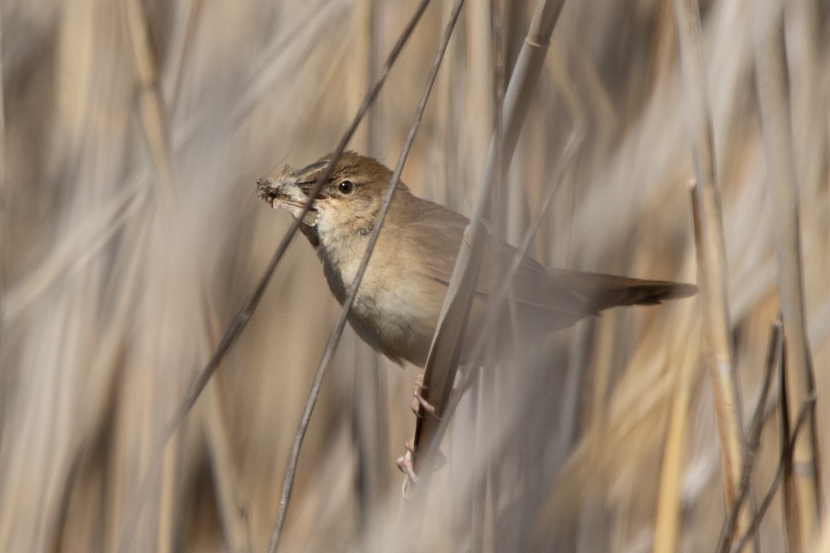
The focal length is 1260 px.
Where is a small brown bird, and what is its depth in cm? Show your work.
Position in the image: (430, 261)
Edge pixels: (257, 191), (696, 291)
Apparent span = sqrt((696 - 257)^2 + (291 - 191)^2) = 450 px
Real span ≈ 13.5 cm
Depth = focal length * real span / apparent span = 1260 * 13.5 / 450 = 37.8 cm
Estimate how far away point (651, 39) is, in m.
0.37
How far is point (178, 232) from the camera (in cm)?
33.2
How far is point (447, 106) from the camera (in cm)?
33.4
